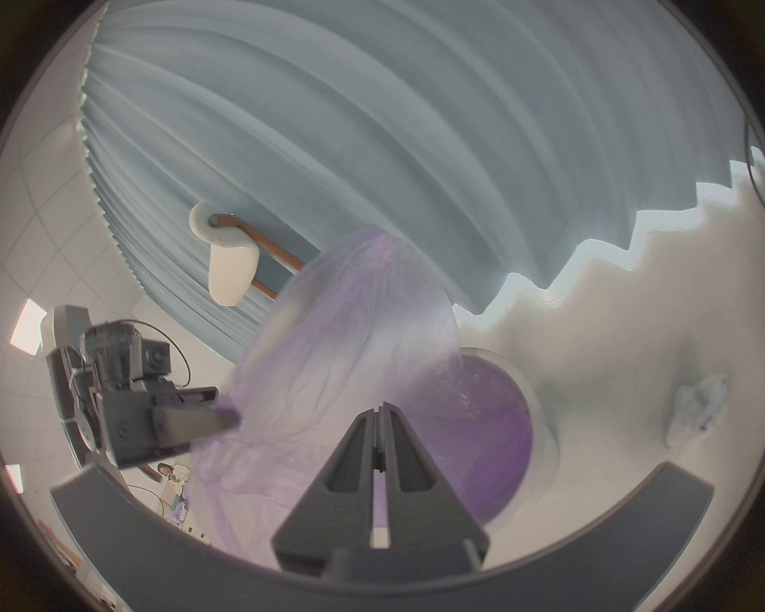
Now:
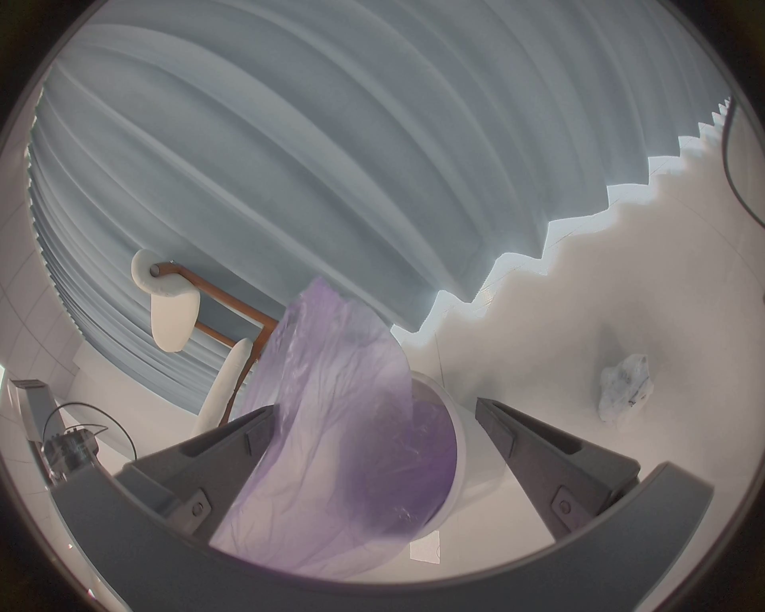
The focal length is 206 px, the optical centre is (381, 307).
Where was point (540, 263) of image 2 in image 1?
[626, 256]
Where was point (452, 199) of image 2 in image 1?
[538, 168]
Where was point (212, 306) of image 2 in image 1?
[271, 266]
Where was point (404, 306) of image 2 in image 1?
[471, 284]
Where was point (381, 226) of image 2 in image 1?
[457, 190]
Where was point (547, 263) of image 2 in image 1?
[633, 257]
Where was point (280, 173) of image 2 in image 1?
[349, 128]
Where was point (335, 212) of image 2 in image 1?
[407, 172]
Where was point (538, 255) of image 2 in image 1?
[626, 245]
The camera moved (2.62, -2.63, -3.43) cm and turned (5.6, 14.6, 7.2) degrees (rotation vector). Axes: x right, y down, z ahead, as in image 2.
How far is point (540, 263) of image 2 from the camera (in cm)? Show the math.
Match in image 1: (626, 256)
Lens distortion: too large to triangulate
Estimated depth ≈ 40.9 cm
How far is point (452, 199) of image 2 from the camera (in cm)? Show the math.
Match in image 1: (538, 168)
Lens distortion: too large to triangulate
Estimated depth ≈ 41.2 cm
